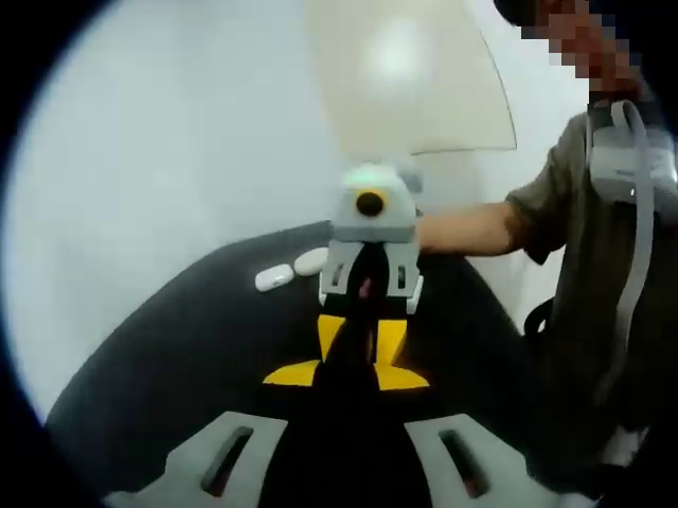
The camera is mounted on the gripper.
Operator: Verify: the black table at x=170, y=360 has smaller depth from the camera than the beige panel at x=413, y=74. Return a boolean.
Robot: true
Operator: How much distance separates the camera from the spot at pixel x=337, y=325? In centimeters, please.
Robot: 16.6
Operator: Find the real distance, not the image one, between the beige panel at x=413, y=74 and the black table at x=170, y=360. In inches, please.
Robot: 33.0
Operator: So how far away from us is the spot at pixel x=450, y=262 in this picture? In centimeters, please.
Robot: 27.2
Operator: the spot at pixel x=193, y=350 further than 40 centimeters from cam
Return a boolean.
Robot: false
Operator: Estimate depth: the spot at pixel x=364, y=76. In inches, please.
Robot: 19.2
